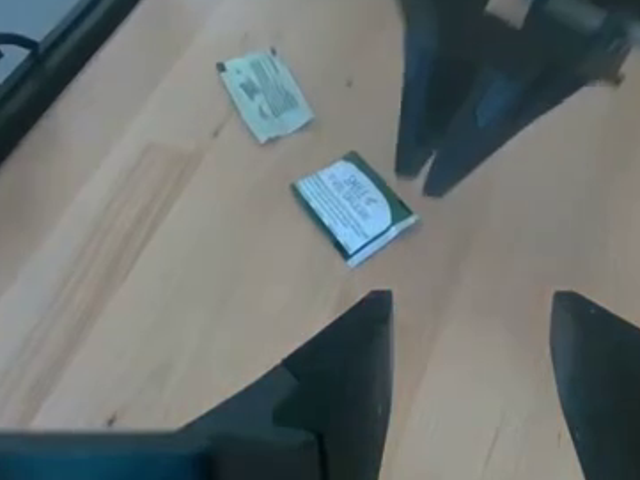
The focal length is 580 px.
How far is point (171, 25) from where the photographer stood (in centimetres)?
35.2

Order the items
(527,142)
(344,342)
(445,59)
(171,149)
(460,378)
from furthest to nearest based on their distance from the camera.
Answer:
(171,149), (527,142), (460,378), (445,59), (344,342)

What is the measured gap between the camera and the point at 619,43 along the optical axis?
0.525ft

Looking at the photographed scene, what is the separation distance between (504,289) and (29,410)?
205 mm

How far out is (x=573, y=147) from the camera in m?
0.284

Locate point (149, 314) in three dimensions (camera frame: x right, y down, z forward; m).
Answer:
(-0.073, 0.033, 0.268)

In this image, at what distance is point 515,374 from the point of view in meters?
0.235

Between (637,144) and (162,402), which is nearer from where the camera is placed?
(162,402)

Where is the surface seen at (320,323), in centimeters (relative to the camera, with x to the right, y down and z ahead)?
(0.1, 3.6, 25.7)

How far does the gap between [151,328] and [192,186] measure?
0.073 m

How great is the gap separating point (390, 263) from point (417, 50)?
0.101 m

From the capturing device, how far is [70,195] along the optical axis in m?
0.303

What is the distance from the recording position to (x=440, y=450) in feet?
0.741

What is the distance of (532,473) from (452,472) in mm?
31

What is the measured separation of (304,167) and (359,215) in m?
0.041

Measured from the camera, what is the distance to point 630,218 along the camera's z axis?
0.859 ft

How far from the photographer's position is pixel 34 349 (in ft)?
0.875

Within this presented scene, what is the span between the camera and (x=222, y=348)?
257 mm

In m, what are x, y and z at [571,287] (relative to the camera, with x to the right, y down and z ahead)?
(0.114, 0.022, 0.250)

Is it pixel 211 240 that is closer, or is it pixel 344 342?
pixel 344 342

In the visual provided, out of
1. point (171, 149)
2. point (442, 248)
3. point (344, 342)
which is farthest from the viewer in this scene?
point (171, 149)

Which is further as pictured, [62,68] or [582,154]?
[62,68]

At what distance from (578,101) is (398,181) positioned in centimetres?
11.3
